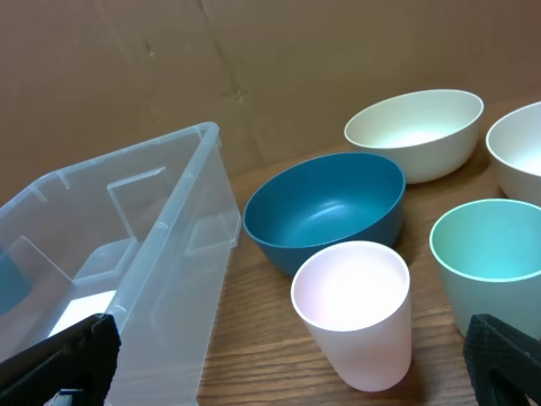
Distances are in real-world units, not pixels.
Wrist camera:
### Checking: how far is the spot at (445, 226) from the spot at (283, 186)?
21.5cm

### Distance from camera: which is greater, the spot at (320, 281) or the spot at (59, 55)?
The spot at (59, 55)

### The spot at (317, 371) is how far from the spot at (9, 299)?
35.7cm

### The spot at (317, 371) and the spot at (283, 186): which of them is farther from the lens?
The spot at (283, 186)

### Let me know the depth of the spot at (510, 211).
23.8cm

### quick check: the spot at (9, 299) or the spot at (445, 226) closer to cam?
The spot at (445, 226)

### Tell me how far it is between the spot at (510, 211) and the spot at (59, 55).
63.6cm

